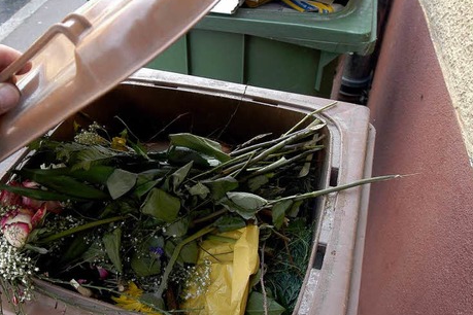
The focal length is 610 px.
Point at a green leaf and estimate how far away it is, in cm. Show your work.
Pixel: (71, 172)
Endpoints: (15, 171), (110, 174)
Size in the image = √((110 − 15)² + (174 − 171)²) = 95 px
Real size ≈ 13.3 cm
Depth = focal length × real size / size in the image = 610 × 13.3 / 95 = 85.4 cm
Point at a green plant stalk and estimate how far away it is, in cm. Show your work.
Pixel: (334, 188)
Endpoints: (263, 207), (402, 175)
Size in the image = √((402 − 263)² + (207 − 175)²) = 143 px
Real size ≈ 19.3 cm
Depth = focal length × real size / size in the image = 610 × 19.3 / 143 = 82.3 cm
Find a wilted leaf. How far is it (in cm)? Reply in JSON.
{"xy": [27, 191], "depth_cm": 82.3}
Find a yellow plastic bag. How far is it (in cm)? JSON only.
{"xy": [224, 280], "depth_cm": 83.7}
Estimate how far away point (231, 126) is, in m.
1.059
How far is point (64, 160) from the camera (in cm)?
89.7
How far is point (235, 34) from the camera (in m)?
1.192
